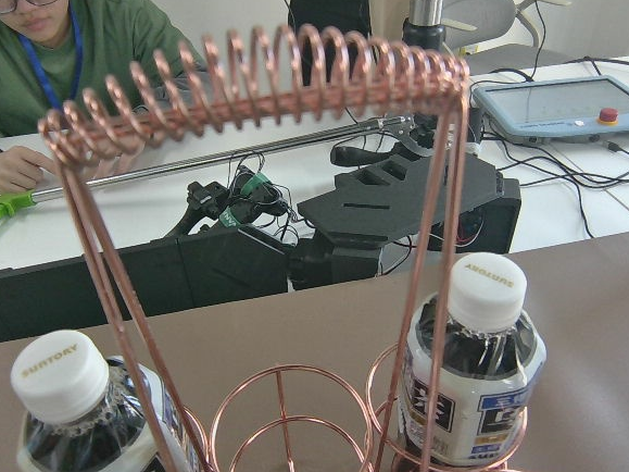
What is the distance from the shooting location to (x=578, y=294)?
490mm

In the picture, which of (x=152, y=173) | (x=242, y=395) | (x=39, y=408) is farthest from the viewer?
(x=152, y=173)

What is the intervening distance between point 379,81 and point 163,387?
6.83 inches

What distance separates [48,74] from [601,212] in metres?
1.084

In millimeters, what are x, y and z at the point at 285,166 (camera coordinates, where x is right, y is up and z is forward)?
(-52, 121, 890)

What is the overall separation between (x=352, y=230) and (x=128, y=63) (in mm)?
806

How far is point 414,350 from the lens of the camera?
0.231m

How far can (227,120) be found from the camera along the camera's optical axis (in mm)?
103

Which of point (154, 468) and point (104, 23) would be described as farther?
point (104, 23)

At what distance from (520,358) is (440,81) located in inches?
6.03

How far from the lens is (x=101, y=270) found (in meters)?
0.119

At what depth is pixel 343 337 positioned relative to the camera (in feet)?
1.505

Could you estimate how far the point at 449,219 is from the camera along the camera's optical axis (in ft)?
0.439

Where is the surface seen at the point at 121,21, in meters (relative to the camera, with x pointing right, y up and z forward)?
(-0.407, 0.452, 1.058)

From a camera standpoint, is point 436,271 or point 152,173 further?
point 152,173

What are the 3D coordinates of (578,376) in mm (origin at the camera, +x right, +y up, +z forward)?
(217, -116, 418)

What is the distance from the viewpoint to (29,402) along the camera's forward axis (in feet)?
0.574

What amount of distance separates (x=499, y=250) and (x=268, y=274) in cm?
31.3

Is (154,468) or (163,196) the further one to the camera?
(163,196)

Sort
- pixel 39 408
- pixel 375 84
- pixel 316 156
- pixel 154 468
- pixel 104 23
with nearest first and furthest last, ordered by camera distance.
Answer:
1. pixel 375 84
2. pixel 39 408
3. pixel 154 468
4. pixel 316 156
5. pixel 104 23

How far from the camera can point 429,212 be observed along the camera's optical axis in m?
0.153

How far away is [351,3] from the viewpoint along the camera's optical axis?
4.069ft

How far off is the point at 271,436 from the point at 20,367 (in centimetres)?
24.3
